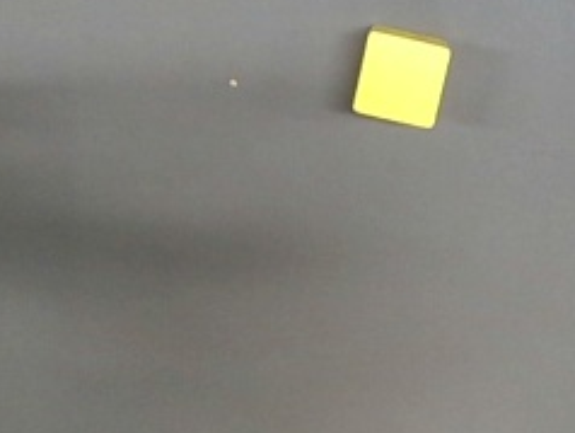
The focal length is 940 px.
| the yellow block aperture needed | 5 centimeters |
| range to the yellow block | 55 centimeters |
